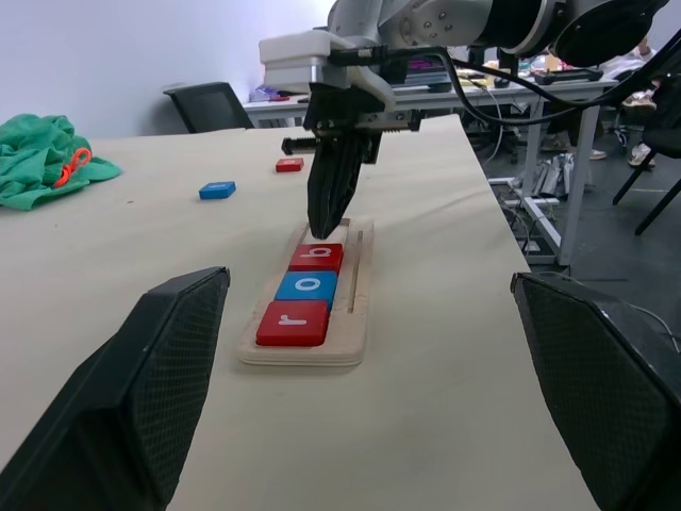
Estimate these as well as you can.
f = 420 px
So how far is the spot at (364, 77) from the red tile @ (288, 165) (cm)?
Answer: 24.8
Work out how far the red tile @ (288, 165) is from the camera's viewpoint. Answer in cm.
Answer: 48.7
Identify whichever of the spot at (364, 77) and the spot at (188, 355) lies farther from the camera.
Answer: spot at (364, 77)
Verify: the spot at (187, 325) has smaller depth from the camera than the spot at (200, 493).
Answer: Yep
